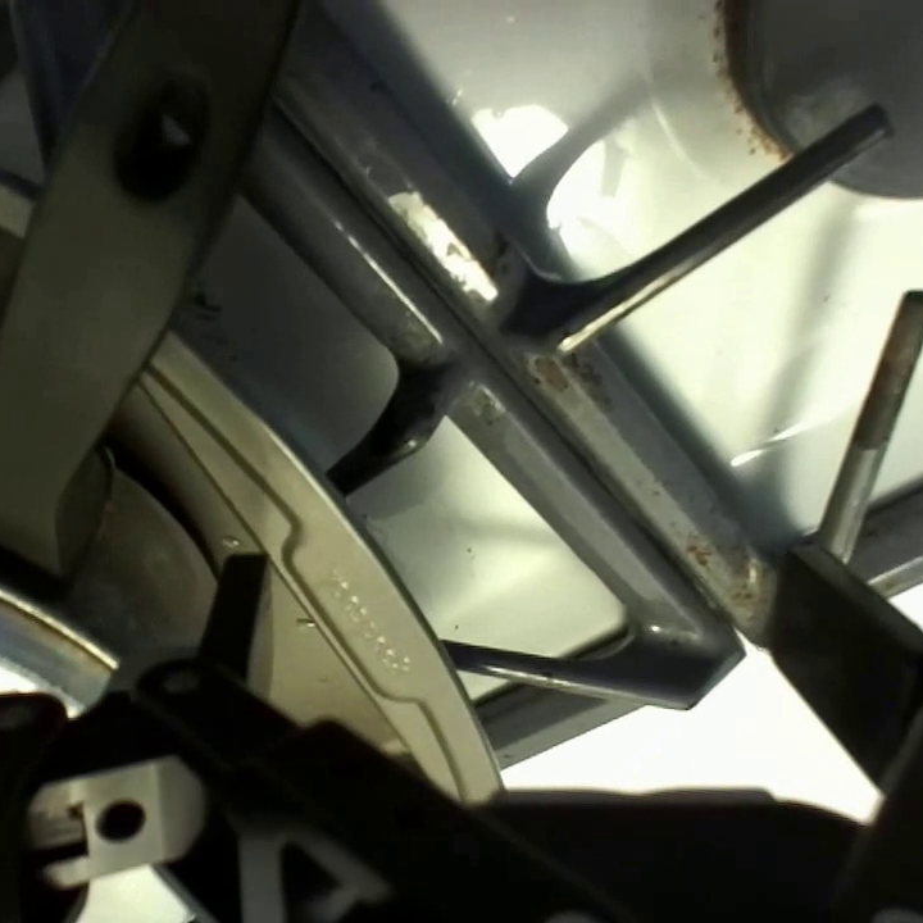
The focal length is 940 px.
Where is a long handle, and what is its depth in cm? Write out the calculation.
Location: (160, 130)
Edges: (30, 229), (185, 291)
Span in pixels = sqrt((185 - 30)**2 + (291 - 229)**2) = 167 px
Physical span ~ 2.2 cm
Distance = focal length * physical span / span in pixels = 940 * 2.2 / 167 = 12.4 cm
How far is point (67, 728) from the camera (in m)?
0.107
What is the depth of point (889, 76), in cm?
18.6
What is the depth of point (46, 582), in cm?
16.9
